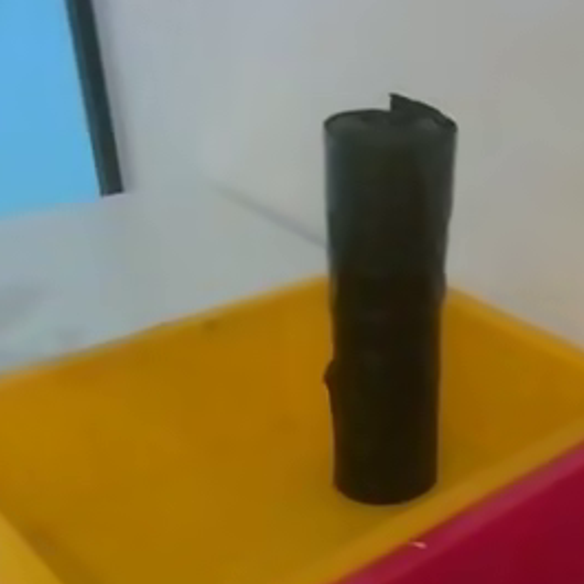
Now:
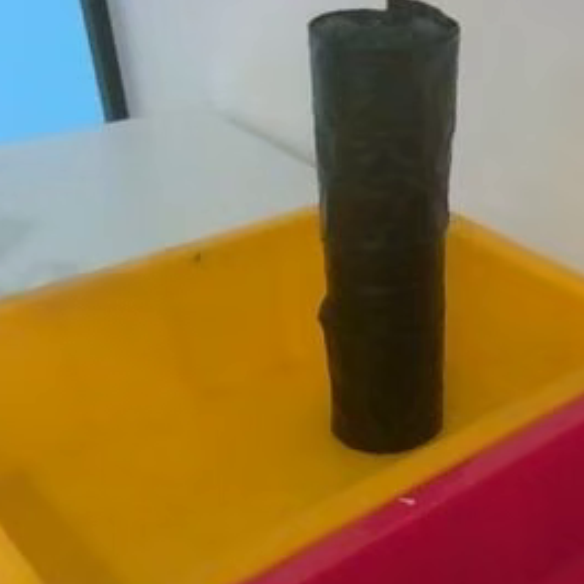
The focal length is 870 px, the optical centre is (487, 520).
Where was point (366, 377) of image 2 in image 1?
[370, 434]
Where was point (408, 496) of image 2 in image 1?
[419, 541]
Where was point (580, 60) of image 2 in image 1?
[559, 148]
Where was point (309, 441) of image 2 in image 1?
[311, 494]
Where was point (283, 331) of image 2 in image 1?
[287, 392]
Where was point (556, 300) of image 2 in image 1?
[541, 363]
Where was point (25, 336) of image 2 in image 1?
[54, 398]
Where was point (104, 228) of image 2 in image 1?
[110, 295]
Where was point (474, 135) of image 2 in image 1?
[461, 212]
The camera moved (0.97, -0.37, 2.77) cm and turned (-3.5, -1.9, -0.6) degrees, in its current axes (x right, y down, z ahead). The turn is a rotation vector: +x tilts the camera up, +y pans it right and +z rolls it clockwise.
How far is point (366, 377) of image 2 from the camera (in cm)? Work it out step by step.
Same point in image 1: (370, 434)
Lens distortion: small
Without the rotation = (370, 434) rotated by (3.5, 1.9, 0.6) degrees = (400, 379)
Disparity in x = 400 - 366 = 34 px
Pixels from centre = 400 - 487 = -87 px
Depth = (focal length * move right - pixels from centre * move ahead) / disparity = (870 * 0.97 - (-87) * 2.77) / 34 = (843.9 - (-240.99)) / 34 = 1084.89 / 34 = 31.9 cm
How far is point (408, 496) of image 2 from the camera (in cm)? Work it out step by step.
Same point in image 1: (419, 541)
Lens distortion: small
Without the rotation = (419, 541) rotated by (3.5, 1.9, 0.6) degrees = (448, 487)
Disparity in x = 448 - 408 = 40 px
Pixels from centre = 448 - 487 = -39 px
Depth = (focal length * move right - pixels from centre * move ahead) / disparity = (870 * 0.97 - (-39) * 2.77) / 40 = (843.9 - (-108.03)) / 40 = 951.93 / 40 = 23.8 cm
